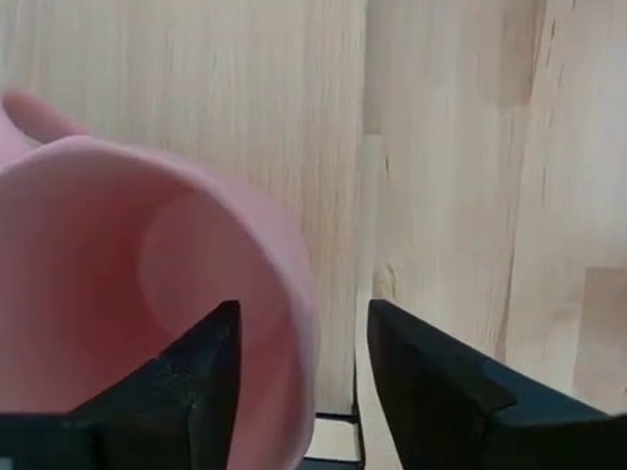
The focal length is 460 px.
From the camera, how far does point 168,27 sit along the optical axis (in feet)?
0.579

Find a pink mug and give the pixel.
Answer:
(102,293)

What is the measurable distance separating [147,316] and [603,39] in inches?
12.53

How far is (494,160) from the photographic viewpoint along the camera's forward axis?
31.6 centimetres

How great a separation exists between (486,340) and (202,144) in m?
0.254

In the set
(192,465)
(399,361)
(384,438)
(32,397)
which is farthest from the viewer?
(384,438)

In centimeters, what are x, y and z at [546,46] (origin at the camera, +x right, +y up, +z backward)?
(14.8, 12.1, -30.3)

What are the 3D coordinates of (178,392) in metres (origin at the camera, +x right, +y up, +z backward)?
(-0.019, -0.022, -0.061)

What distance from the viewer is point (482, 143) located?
0.314 meters

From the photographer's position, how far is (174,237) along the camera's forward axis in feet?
0.600

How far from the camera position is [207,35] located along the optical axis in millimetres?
176

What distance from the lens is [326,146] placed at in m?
0.179

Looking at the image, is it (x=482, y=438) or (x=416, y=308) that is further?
(x=416, y=308)

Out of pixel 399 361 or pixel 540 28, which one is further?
pixel 540 28

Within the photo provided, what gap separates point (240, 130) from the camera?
18.0 cm

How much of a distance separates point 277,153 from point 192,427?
0.442ft

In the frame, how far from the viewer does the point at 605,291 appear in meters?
0.325

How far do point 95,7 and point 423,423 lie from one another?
192 millimetres
